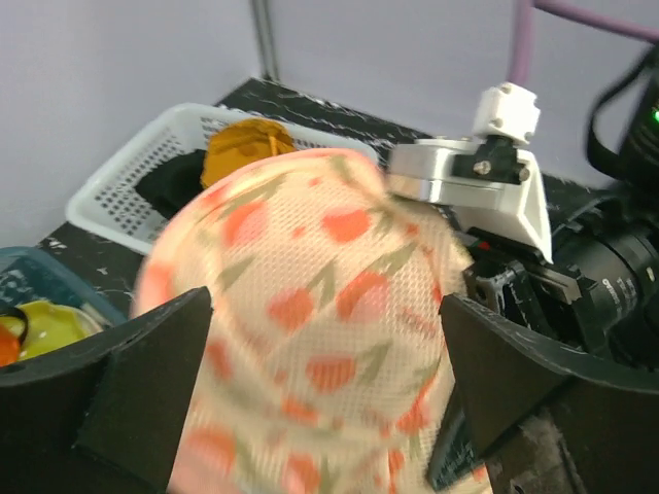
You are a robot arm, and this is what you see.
> Depth to the peach printed laundry bag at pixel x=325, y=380, please. Report lengths in m.
0.182
